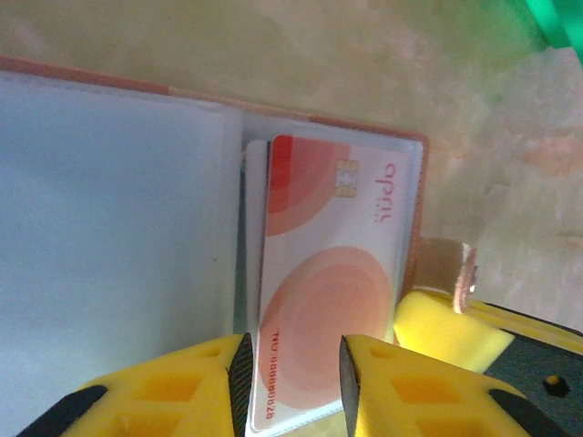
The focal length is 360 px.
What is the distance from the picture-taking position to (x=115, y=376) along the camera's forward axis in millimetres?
66

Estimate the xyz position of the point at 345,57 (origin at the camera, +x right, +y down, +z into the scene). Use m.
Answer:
(0.017, -0.052, 0.115)

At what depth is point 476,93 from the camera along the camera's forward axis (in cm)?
16.4

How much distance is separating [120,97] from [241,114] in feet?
0.094

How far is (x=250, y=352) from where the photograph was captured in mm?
88

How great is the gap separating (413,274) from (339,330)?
0.047 m

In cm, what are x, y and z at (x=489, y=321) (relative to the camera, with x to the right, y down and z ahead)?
(6.3, 3.3, 11.2)

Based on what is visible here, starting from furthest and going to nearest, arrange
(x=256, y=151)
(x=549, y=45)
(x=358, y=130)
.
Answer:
(x=549, y=45) → (x=358, y=130) → (x=256, y=151)

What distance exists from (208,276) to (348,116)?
2.79 inches

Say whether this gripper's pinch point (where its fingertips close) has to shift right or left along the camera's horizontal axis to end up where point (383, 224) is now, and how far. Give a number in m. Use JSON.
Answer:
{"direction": "right", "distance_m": 0.031}

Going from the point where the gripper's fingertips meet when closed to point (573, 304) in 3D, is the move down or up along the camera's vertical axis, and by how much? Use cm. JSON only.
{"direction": "down", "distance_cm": 4.4}

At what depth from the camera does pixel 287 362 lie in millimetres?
107

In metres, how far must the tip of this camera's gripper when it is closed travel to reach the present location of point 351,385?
0.023

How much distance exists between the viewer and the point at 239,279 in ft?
0.304

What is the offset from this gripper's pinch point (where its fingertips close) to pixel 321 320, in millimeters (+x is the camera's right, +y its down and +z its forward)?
(8, 3, 18)

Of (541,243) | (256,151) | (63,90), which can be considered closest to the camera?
(63,90)

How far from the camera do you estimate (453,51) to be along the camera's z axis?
0.148 metres

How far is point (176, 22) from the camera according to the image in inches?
3.28

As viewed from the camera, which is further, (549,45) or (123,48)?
(549,45)

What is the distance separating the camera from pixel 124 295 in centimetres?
7.2

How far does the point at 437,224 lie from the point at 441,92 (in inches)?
2.23

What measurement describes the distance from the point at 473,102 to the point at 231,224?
5.34 inches

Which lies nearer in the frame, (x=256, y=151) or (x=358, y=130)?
(x=256, y=151)

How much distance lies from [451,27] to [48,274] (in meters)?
0.162

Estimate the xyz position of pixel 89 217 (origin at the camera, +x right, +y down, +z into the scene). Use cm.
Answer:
(-3.8, 0.0, 6.7)

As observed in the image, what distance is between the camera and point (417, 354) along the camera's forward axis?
0.076 m

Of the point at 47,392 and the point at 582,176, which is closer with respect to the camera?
the point at 47,392
